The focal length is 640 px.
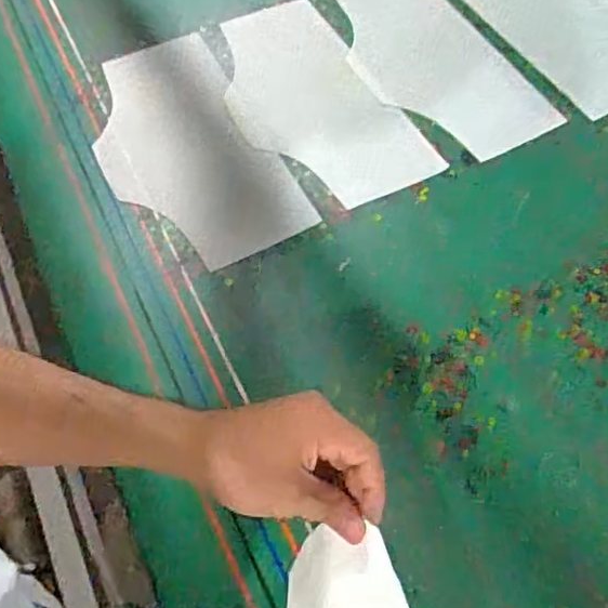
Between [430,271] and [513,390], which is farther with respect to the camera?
[430,271]

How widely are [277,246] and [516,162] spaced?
11.30 inches

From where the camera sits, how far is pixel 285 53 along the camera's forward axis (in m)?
0.837

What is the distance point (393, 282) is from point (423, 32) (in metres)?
0.426

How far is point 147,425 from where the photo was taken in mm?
426

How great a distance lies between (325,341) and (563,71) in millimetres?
794

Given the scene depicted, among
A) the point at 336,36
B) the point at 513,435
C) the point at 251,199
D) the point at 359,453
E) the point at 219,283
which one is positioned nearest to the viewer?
the point at 359,453

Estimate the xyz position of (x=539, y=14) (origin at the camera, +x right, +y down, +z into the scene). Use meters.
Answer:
(0.386, -0.475, 1.011)

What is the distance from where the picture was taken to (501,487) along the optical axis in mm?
537

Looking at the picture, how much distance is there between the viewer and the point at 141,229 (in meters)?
0.667

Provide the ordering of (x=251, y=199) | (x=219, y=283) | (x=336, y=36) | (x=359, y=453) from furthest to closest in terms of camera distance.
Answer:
1. (x=336, y=36)
2. (x=251, y=199)
3. (x=219, y=283)
4. (x=359, y=453)

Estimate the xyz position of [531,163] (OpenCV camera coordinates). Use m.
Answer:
(0.253, -0.156, 0.694)

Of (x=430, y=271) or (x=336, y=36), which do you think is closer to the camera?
(x=430, y=271)

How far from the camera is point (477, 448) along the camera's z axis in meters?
0.552

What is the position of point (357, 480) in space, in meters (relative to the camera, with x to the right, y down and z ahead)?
(0.034, 0.112, 0.414)

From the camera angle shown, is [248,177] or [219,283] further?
[248,177]

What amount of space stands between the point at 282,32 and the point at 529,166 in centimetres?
37.3

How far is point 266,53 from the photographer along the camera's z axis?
835 mm

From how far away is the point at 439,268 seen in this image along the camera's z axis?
0.642 meters

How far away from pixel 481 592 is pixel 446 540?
0.148 feet

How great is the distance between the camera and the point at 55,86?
2.557 feet

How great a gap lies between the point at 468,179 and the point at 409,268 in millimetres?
136

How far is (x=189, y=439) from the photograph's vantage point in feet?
1.391
